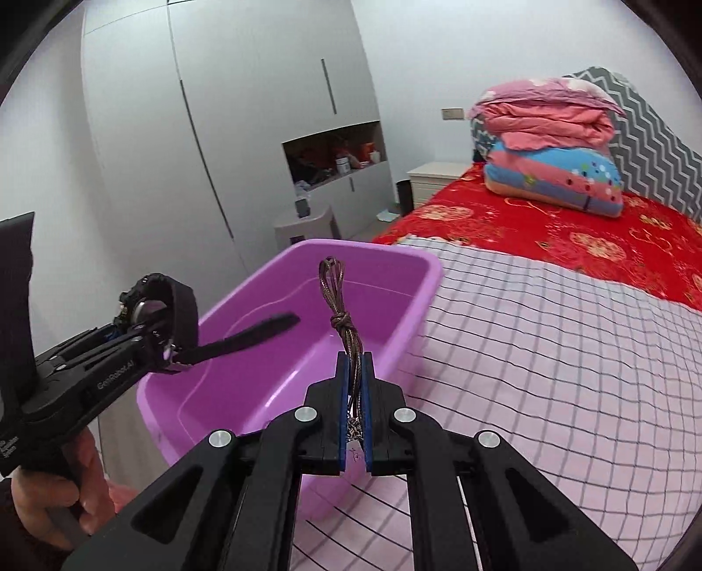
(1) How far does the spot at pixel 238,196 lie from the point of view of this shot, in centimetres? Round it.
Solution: I'd estimate 134 centimetres.
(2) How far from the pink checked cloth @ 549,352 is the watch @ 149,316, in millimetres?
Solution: Best guess: 530 millimetres.
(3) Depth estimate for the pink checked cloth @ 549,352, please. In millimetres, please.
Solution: Close to 367 millimetres.
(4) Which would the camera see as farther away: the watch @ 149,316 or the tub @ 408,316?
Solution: The tub is more distant.
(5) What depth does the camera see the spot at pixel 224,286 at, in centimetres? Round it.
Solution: Close to 145 centimetres.
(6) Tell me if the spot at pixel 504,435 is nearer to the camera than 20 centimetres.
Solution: no
